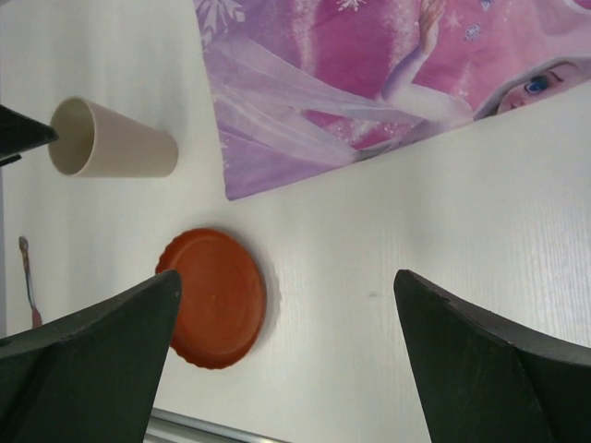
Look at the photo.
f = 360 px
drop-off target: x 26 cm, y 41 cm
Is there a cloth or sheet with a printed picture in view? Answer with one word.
Yes
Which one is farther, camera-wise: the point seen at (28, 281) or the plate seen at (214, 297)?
The point seen at (28, 281)
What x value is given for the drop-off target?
The x value for the drop-off target is 26 cm.
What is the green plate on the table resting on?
The plate is reddish-brown, not green, and it rests on a white surface.
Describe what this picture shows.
A white surface holds a cream cup on its side, a reddish-brown plate, a thin utensil and a pink and purple printed sheet, with dark gripper parts at the edges.
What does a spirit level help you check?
Whether a surface is level
